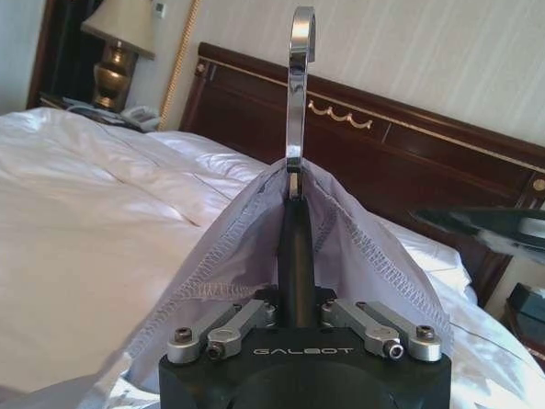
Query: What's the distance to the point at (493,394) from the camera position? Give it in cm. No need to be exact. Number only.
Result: 59
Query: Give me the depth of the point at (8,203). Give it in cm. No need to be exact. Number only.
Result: 67
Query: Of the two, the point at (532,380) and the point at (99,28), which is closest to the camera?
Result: point at (532,380)
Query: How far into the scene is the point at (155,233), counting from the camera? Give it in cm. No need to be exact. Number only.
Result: 77
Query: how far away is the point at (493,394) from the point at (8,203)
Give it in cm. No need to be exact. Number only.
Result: 92
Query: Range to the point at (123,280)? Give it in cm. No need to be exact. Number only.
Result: 57
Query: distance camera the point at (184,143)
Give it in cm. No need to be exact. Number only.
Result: 181
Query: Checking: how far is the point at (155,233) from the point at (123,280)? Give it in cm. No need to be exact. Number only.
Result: 20
